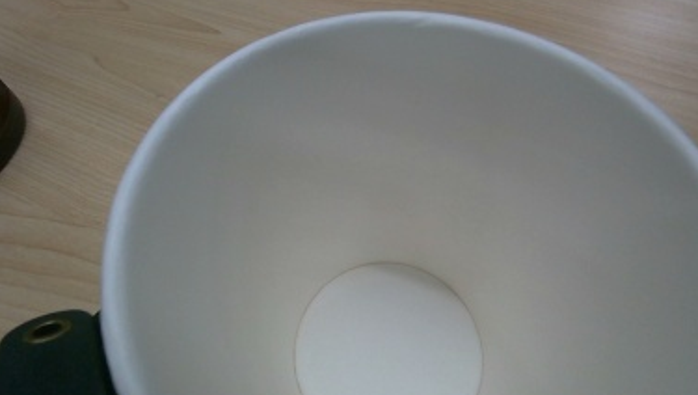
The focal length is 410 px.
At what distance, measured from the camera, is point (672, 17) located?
270mm

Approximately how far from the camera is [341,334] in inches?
5.34

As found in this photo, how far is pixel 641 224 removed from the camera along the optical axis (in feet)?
0.250

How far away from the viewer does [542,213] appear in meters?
0.095

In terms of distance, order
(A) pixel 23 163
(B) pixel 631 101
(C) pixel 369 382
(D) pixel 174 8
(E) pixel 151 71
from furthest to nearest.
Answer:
(D) pixel 174 8 → (E) pixel 151 71 → (A) pixel 23 163 → (C) pixel 369 382 → (B) pixel 631 101

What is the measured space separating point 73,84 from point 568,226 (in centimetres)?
26.1

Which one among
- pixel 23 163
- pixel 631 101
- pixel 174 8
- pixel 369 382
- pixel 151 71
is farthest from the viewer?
pixel 174 8

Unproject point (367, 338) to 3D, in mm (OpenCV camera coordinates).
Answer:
(6, 47, 134)

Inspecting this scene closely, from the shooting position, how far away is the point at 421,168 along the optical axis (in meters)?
0.112

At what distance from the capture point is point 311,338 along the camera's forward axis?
5.34 inches

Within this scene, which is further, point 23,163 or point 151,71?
point 151,71

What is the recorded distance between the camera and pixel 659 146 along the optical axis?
0.235ft

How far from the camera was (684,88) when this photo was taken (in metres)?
0.231

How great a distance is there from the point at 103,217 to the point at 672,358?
0.204m

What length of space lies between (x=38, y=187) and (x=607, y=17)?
0.353 meters

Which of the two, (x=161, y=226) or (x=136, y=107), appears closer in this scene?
(x=161, y=226)

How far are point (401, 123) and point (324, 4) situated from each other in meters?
0.214

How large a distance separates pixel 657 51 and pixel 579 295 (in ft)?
0.804

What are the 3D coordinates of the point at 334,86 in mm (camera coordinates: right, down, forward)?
(-3, -25, 91)

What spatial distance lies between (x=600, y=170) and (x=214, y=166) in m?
0.080

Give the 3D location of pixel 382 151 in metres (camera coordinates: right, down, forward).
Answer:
(0.009, -0.012, 0.106)

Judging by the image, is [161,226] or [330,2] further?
[330,2]

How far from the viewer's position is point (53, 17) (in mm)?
268
